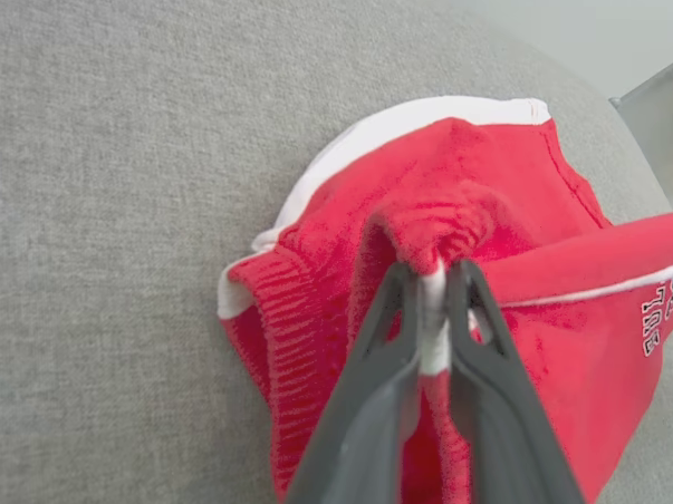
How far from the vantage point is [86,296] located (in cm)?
15.1

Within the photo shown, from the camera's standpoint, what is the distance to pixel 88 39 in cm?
18.6

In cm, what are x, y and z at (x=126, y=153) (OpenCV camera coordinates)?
(-6.3, -3.0, 17.6)

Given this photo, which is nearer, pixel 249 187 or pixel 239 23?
pixel 249 187

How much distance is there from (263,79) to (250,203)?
0.204ft

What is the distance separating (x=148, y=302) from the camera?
0.160 m

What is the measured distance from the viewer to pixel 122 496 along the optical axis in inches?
5.43

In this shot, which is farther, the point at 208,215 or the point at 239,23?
the point at 239,23

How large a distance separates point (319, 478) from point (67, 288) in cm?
11.0

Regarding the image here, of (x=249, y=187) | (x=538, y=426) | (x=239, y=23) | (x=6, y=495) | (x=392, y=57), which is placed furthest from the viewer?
(x=392, y=57)

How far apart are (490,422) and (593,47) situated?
106.2cm

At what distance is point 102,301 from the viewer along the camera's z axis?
15.3 centimetres

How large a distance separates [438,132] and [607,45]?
34.74 inches

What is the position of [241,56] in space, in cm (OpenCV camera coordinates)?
(-3.7, -7.9, 22.5)

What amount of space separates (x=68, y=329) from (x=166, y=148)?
0.067m

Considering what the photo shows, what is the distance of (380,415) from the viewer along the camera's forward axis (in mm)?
72

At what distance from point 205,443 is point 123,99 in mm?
110

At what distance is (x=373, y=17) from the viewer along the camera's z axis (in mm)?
313

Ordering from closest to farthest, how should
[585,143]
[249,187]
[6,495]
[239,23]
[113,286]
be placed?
[6,495], [113,286], [249,187], [239,23], [585,143]

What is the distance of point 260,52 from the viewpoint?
0.233m

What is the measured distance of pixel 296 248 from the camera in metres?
0.157

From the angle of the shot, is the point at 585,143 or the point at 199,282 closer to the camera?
the point at 199,282

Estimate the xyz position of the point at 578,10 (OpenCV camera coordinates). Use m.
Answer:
(0.401, -0.405, 0.852)
